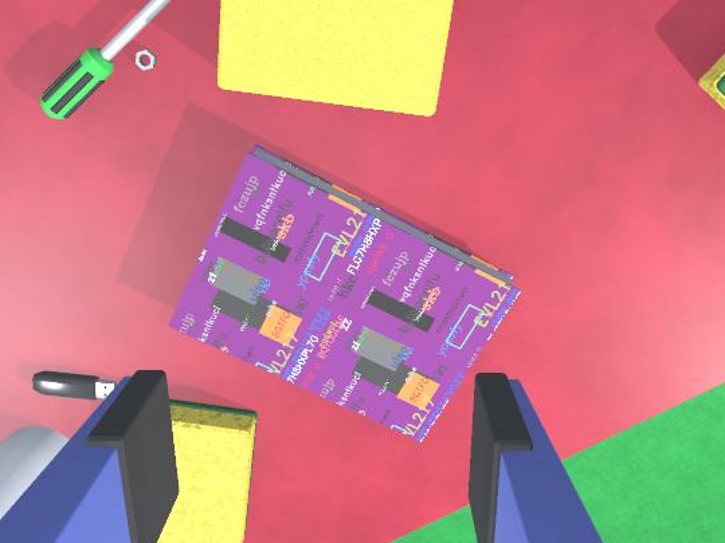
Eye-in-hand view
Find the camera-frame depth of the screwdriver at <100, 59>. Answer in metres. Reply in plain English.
It's roughly 0.341 metres from the lens.

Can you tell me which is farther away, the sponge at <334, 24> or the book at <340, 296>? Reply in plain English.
The book sits farther back.

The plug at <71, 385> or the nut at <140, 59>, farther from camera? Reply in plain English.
That would be the plug.

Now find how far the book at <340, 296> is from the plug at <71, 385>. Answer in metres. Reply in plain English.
It's about 0.188 metres.

